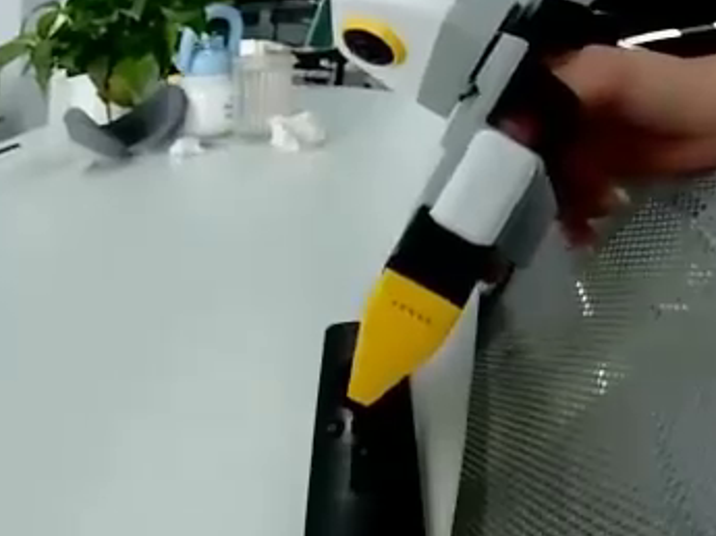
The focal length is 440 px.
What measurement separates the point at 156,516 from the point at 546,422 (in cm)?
16.0

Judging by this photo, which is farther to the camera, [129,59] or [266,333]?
[129,59]

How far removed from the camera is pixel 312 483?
5.13 inches

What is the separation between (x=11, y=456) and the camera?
129mm

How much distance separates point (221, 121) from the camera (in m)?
0.589

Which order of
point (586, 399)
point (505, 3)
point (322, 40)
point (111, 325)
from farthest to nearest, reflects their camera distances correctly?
1. point (322, 40)
2. point (111, 325)
3. point (586, 399)
4. point (505, 3)

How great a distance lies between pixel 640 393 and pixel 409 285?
102 millimetres

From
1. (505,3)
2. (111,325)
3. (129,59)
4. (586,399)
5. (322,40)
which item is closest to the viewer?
(505,3)

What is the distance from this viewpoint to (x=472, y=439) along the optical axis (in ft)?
0.623

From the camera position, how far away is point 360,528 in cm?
11.1

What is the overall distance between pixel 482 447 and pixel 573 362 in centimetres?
5.8

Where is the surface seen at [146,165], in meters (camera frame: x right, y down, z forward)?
(-0.255, -0.135, 0.483)

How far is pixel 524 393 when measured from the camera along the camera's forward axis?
19.1 centimetres

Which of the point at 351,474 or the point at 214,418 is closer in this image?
the point at 351,474

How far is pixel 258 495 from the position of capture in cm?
13.4

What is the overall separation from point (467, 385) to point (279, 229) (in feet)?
0.627

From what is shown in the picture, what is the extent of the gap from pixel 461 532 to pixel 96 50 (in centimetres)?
66.5

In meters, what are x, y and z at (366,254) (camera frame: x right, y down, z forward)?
(0.006, -0.009, 0.301)

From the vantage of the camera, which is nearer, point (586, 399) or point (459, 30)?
point (459, 30)

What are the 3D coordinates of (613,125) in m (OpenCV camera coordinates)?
(0.094, -0.058, 0.140)

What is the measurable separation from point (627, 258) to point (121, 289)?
0.914 ft

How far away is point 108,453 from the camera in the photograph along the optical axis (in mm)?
141

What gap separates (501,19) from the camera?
121 millimetres
